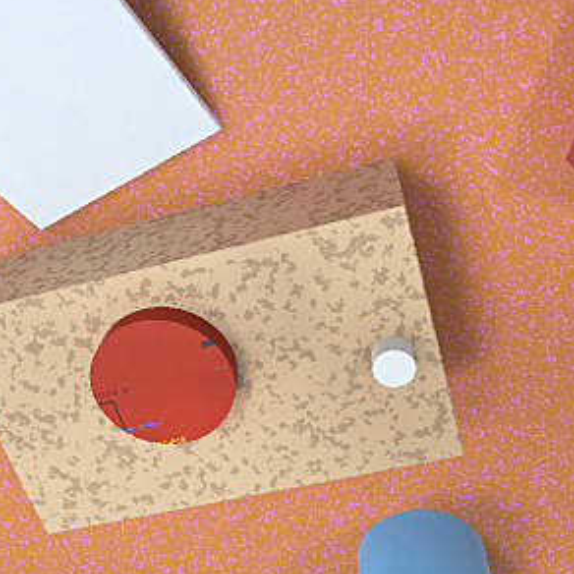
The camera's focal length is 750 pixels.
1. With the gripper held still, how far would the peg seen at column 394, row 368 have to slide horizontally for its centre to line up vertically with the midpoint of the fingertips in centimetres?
5.7
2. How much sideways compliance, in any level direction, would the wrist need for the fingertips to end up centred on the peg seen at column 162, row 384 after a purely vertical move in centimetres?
8.1
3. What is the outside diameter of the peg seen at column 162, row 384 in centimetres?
4.1
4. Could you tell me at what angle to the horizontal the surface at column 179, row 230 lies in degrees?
90
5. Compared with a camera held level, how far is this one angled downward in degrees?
64
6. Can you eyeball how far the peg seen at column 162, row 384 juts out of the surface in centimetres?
0.8
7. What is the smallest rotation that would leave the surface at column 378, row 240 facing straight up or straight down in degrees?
0
